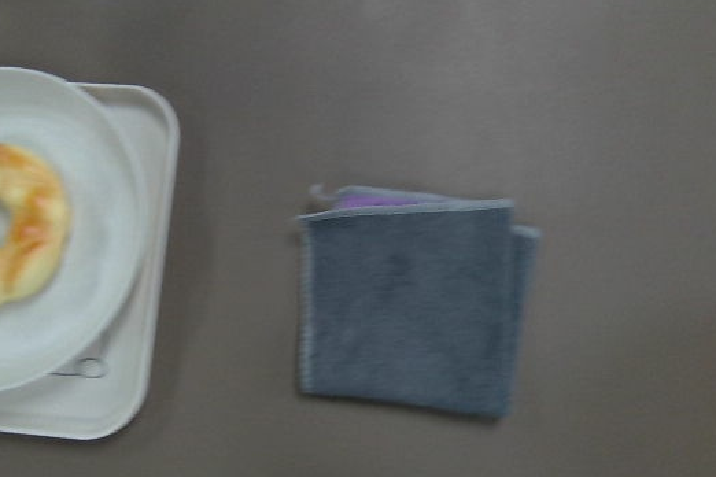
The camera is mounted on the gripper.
the grey cloth span across - 129 millimeters
camera depth of the grey cloth - 378 millimeters
